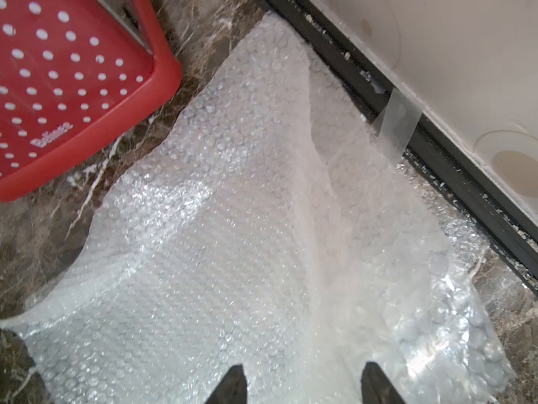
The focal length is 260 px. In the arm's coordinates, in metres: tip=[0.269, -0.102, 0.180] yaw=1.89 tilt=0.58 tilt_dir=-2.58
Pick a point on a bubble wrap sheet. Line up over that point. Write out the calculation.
Bubble wrap sheet: at (267, 253)
Spot straight below the gripper: (330, 302)
Offset right in the picture ≈ -0.067 m
Offset up in the picture ≈ 0.045 m
Picture right, in the arm's axes = (cos(yaw), sin(yaw)) = (cos(1.89), sin(1.89)) = (-0.314, 0.949)
Picture up, in the arm's axes = (-sin(yaw), cos(yaw)) = (-0.949, -0.314)
Move = offset right × picture right + offset up × picture up = -0.067 × (-0.314, 0.949) + 0.045 × (-0.949, -0.314) = (-0.022, -0.078) m
New position = tip + move = (0.269, -0.102) + (-0.022, -0.078) = (0.247, -0.180) m
Length of the move = √((-0.022)² + (-0.078)²) = 0.081 m
Lined up before the move (within 0.02 m)? 0.081 ≥ 0.02, so no
